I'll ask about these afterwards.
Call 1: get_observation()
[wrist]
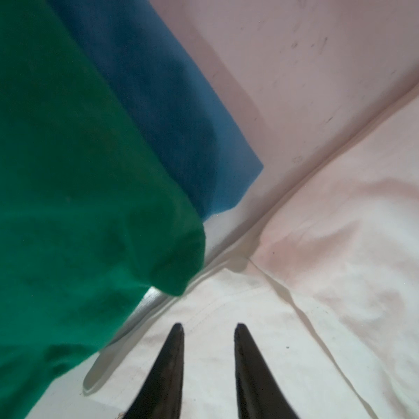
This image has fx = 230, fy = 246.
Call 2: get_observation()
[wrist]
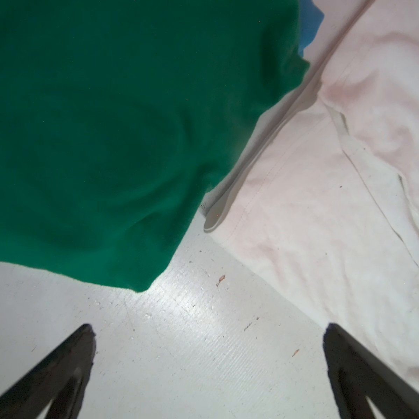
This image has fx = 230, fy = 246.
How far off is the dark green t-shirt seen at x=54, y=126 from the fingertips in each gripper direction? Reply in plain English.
Should be 6.6 centimetres to the left, 7.1 centimetres up and 4.4 centimetres forward.
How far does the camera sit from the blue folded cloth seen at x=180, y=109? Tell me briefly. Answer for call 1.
8.6 centimetres.
